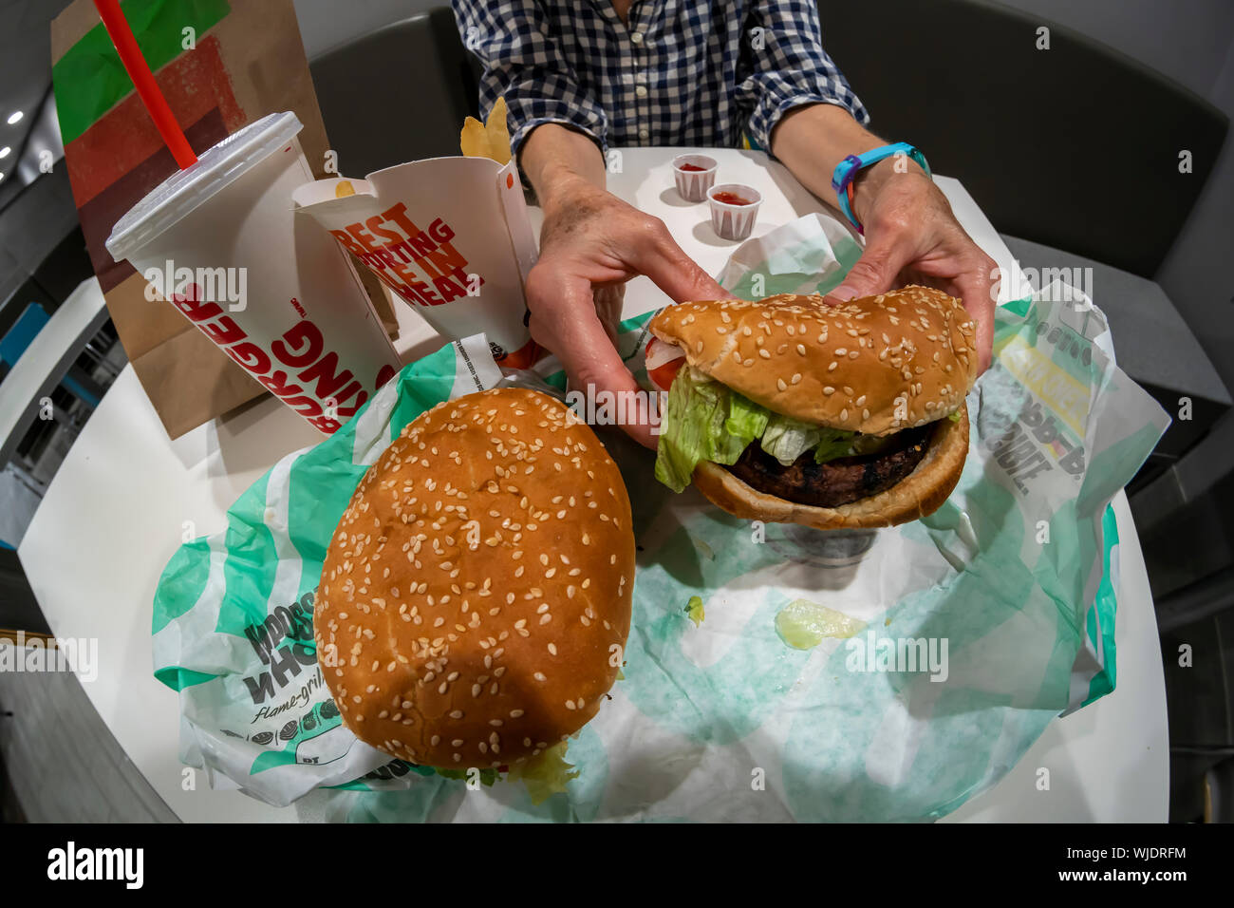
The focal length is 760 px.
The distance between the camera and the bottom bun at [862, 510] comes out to 32.1 centimetres.
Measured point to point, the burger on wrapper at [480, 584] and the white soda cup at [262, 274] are 14.2 centimetres apart.
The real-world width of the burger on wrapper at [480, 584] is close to 11.5 centimetres.
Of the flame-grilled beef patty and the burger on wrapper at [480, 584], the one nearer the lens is the burger on wrapper.
